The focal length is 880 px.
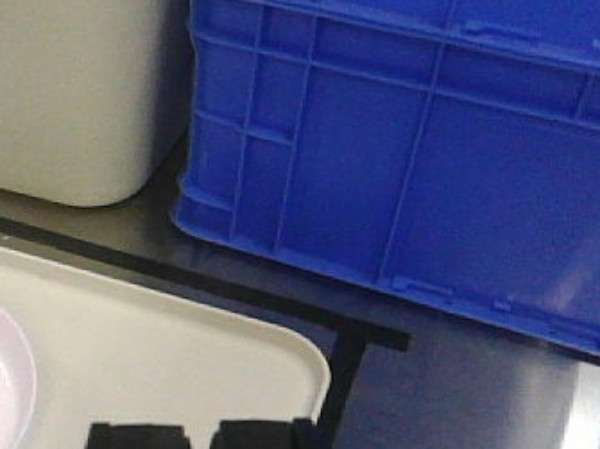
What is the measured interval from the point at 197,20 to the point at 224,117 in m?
0.06

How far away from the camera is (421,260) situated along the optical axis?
0.51 metres

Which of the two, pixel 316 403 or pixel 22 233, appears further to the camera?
pixel 22 233

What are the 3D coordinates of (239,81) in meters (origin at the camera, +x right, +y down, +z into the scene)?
(-0.033, -0.078, 0.486)

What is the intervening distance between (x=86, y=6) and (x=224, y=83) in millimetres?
85

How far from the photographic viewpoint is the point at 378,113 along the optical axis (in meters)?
0.47

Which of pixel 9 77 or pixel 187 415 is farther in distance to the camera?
pixel 9 77

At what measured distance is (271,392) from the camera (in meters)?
0.44

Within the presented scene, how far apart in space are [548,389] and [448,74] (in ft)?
0.57

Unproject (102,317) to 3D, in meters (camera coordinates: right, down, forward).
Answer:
(-0.107, 0.051, 0.472)

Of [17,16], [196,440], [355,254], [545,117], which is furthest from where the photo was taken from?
[355,254]

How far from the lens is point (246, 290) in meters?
0.51

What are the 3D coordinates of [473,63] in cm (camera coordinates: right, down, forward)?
(8.3, -7.7, 44.3)

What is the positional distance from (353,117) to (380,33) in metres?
0.05

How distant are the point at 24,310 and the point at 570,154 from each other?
29.1 centimetres

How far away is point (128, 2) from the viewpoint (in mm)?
478

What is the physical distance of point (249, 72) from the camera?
48.1cm

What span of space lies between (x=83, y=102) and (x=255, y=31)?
11.5cm

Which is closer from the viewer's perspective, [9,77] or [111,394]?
[111,394]

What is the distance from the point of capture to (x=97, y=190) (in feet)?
1.80

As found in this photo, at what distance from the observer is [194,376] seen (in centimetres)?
44.5

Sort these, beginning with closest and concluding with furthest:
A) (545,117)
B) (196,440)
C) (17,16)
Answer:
(196,440) → (545,117) → (17,16)

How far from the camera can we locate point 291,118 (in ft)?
1.60
